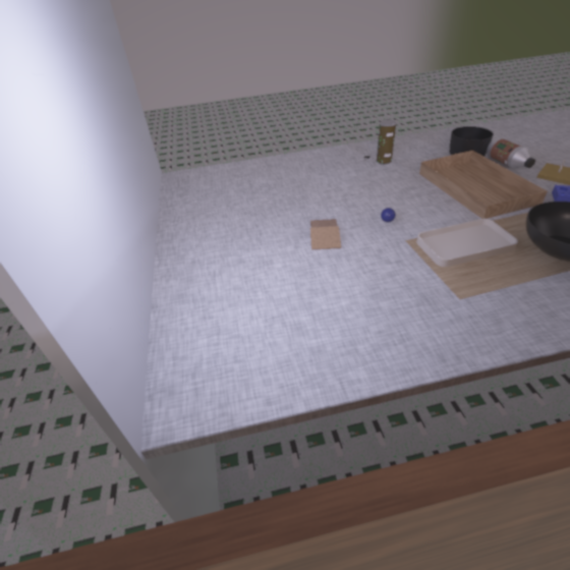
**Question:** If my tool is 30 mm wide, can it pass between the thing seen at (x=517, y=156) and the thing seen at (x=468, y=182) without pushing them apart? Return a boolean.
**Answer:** true

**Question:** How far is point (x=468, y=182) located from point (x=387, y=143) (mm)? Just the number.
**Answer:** 286

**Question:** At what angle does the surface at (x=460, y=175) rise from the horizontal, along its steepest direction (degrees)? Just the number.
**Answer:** 0

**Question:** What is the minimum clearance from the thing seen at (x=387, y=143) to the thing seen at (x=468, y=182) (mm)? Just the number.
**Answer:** 116

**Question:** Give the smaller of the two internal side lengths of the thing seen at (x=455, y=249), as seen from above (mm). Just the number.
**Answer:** 113

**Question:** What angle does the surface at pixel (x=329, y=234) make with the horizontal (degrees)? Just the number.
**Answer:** 15

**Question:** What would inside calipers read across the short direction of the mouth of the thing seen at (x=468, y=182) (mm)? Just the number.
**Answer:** 185

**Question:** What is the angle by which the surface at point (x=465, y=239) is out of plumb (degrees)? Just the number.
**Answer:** 90

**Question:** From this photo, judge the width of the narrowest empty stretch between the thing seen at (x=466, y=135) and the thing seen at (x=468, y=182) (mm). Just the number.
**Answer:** 19

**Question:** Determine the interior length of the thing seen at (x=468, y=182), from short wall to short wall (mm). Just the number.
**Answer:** 300

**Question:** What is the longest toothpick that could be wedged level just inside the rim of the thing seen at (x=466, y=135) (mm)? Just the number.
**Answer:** 126

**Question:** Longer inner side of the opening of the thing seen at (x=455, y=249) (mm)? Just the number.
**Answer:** 199

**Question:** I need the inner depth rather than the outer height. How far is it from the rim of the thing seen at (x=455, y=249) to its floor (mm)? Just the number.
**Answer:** 17

